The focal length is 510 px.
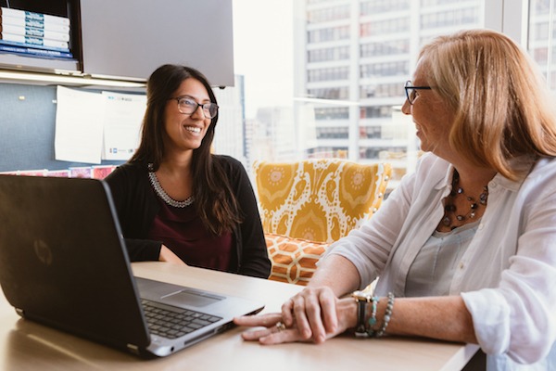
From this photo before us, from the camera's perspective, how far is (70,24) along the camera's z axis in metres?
1.75

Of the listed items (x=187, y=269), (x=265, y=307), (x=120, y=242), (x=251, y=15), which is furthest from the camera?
(x=251, y=15)

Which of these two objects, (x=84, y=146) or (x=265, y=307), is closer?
(x=265, y=307)

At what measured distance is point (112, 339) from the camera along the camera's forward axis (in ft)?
2.63

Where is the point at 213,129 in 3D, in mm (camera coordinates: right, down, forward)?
(-252, -219, 1998)

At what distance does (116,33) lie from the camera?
1.83 m

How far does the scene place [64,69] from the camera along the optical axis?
172cm

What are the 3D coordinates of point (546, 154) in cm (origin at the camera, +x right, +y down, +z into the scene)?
(57, -7, 109)

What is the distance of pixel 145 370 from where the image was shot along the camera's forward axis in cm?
75

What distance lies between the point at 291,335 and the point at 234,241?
1.01 meters

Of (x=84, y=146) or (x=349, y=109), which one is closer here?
(x=84, y=146)

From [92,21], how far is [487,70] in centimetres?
132

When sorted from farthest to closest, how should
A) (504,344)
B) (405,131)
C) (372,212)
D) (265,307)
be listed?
(405,131)
(372,212)
(265,307)
(504,344)

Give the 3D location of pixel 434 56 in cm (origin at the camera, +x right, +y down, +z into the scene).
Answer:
(36, -30, 117)

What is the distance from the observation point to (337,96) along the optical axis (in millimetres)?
2664

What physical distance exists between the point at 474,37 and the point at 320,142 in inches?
65.7

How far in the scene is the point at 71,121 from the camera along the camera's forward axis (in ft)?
6.80

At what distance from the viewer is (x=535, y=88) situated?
1.12 meters

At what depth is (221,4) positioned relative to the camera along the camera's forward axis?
7.22ft

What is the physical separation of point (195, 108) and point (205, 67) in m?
0.32

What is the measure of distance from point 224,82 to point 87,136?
0.62 metres

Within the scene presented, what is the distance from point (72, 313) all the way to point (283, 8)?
94.1 inches

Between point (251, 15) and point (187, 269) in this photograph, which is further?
point (251, 15)
